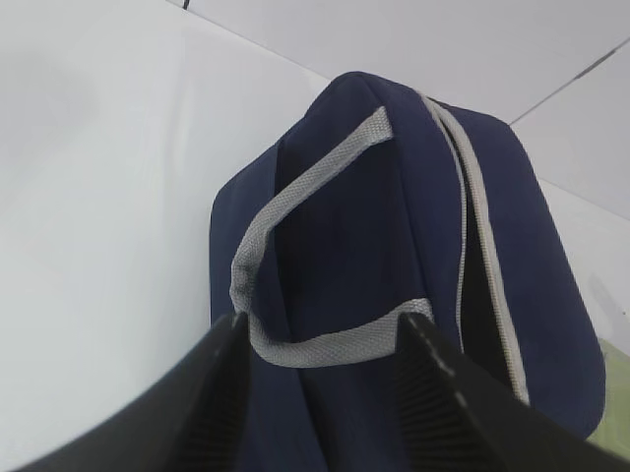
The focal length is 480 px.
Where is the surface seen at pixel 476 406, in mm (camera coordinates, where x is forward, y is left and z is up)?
(77, -26, -30)

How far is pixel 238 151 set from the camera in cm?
44.9

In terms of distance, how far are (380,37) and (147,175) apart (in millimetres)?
287

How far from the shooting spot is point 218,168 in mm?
429

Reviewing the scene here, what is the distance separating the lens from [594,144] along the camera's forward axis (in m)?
0.615

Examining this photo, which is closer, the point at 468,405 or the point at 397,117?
the point at 468,405

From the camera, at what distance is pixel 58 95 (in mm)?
388

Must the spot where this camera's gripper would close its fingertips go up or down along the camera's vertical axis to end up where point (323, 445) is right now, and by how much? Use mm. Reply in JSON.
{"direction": "down", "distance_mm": 79}

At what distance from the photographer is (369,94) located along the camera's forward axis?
257 millimetres

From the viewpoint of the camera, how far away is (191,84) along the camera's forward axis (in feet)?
1.505

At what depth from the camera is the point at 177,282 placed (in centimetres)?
36.7

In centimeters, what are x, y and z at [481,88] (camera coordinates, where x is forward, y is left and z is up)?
(55.8, -19.1, 15.2)

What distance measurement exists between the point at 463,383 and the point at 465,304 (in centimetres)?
15.4

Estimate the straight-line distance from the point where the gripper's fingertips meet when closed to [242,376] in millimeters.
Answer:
22

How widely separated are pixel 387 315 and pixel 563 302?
11.0cm

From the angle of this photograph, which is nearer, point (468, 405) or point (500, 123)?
point (468, 405)

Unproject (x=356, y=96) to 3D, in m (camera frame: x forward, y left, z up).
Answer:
(0.265, -0.023, 0.067)

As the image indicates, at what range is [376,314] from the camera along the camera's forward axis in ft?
0.732

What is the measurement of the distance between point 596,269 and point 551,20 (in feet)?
1.096

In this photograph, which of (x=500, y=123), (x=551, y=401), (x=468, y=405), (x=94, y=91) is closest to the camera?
(x=468, y=405)

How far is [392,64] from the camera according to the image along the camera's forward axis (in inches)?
21.47

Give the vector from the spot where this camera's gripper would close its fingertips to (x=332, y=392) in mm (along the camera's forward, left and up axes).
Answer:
(118, -6, -49)

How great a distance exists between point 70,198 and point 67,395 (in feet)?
0.454

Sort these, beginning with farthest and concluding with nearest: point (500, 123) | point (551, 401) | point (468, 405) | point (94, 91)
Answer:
point (94, 91) > point (500, 123) > point (551, 401) > point (468, 405)

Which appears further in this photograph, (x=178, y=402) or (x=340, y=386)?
(x=340, y=386)

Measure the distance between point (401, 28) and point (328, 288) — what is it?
351 millimetres

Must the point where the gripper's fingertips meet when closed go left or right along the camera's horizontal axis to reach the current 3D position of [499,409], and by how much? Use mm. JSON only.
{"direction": "right", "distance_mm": 26}
